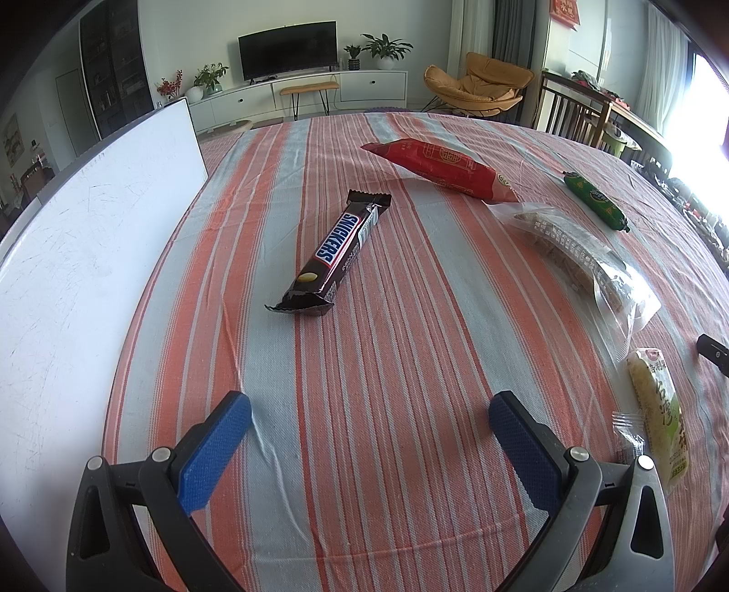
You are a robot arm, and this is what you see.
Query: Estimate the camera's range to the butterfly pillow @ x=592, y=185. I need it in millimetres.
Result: Butterfly pillow not found.
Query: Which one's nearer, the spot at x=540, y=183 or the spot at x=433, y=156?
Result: The spot at x=433, y=156.
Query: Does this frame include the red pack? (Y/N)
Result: Y.
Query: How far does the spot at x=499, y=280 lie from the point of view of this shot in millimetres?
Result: 143 mm.
